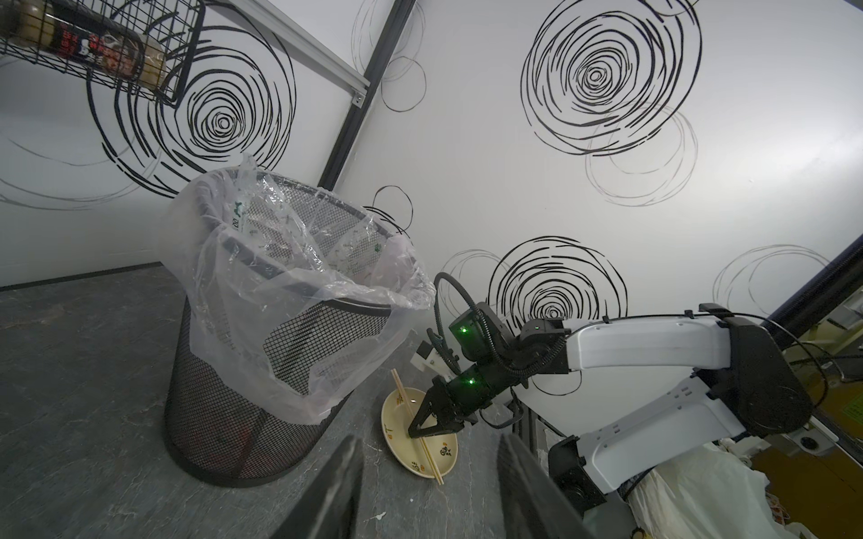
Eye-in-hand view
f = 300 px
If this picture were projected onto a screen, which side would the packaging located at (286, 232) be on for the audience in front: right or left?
Left.
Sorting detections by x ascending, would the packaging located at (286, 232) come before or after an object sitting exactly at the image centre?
Before.
